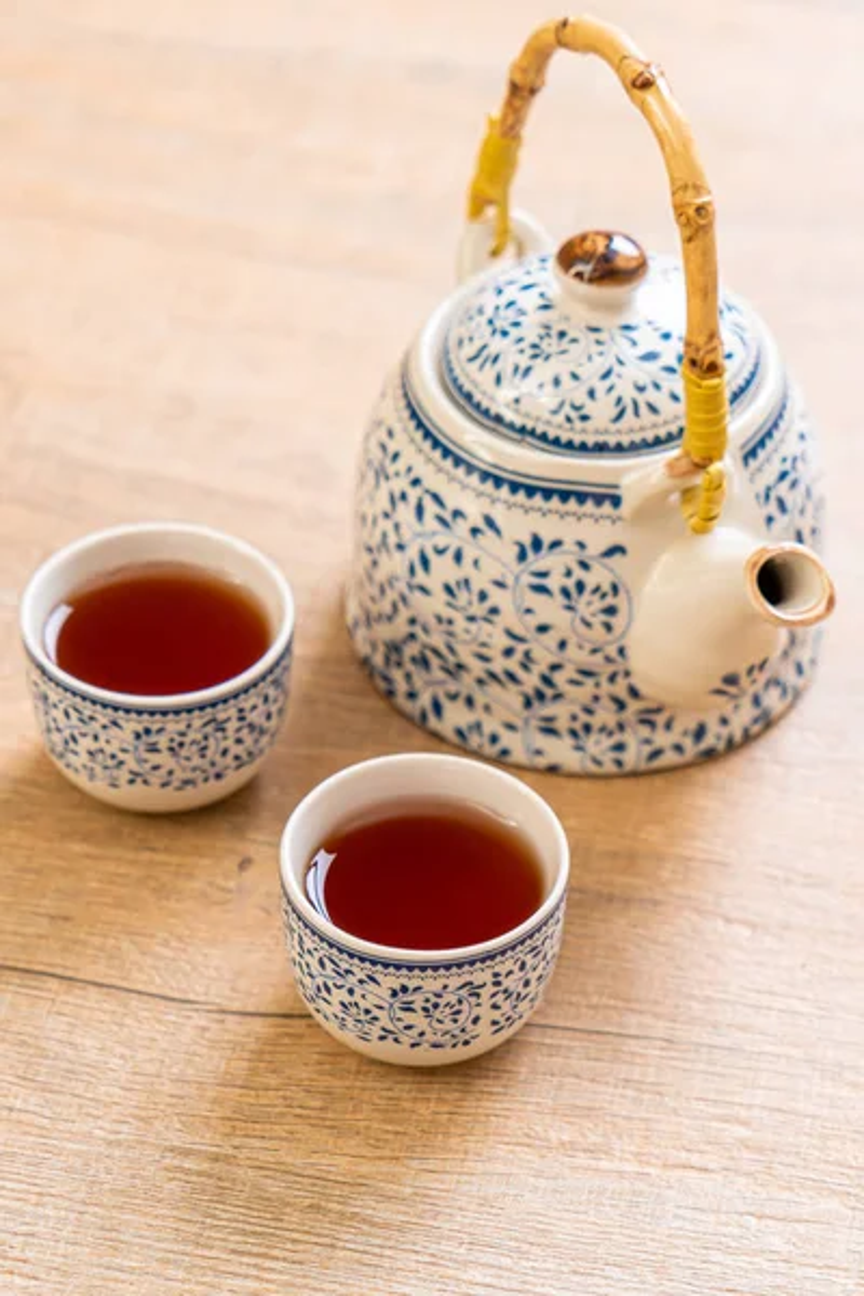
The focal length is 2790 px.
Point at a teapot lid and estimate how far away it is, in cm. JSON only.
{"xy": [588, 351], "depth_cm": 79.6}
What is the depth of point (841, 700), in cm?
86.7
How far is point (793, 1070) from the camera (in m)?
0.756
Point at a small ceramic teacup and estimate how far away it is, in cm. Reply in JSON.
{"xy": [422, 979], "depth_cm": 70.7}
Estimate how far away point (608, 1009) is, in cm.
77.0
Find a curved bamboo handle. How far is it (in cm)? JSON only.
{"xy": [685, 217], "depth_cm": 73.5}
